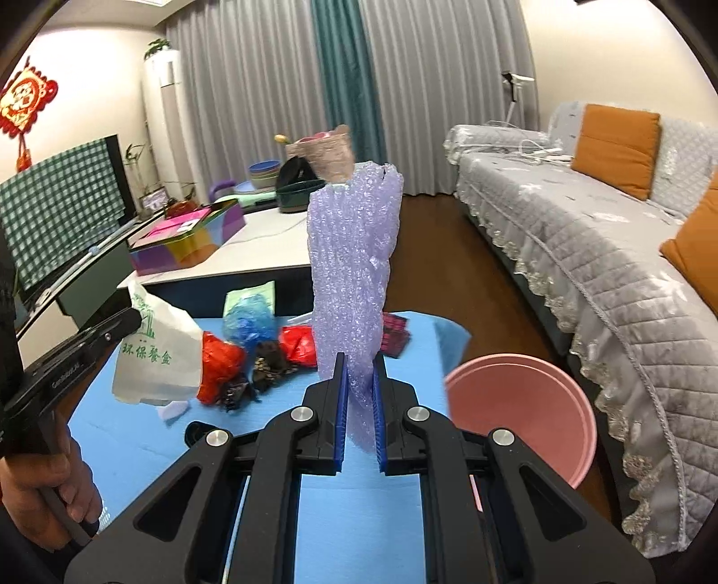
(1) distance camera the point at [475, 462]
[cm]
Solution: 6.3 centimetres
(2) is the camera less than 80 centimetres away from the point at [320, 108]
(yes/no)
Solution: no
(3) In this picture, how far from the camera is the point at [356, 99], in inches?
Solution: 67.3 inches
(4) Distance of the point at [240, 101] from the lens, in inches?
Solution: 67.3 inches
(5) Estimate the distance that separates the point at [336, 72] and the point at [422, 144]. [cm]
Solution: 88.8 centimetres
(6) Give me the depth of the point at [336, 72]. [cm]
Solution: 156.5 centimetres
